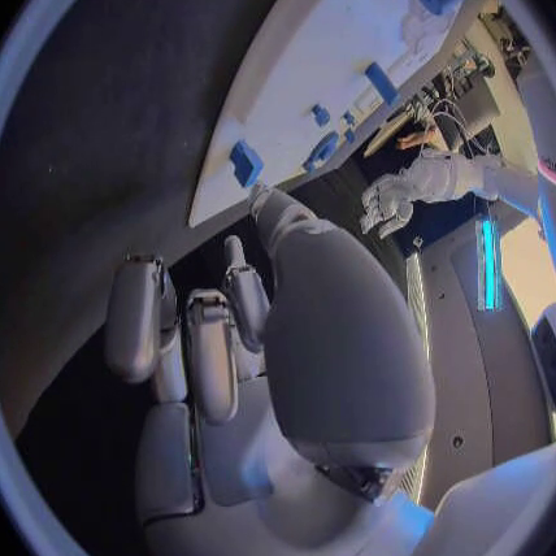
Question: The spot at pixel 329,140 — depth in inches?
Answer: Seen from the camera, the spot at pixel 329,140 lies at a depth of 9.5 inches.

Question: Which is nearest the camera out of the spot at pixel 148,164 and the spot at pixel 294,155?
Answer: Of the two, the spot at pixel 148,164 and the spot at pixel 294,155, the one nearest the camera is the spot at pixel 148,164.

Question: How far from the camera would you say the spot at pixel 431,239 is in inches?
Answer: The estimated depth of the spot at pixel 431,239 from the camera is 81.5 inches.

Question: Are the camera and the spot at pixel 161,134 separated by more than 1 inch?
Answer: Yes.

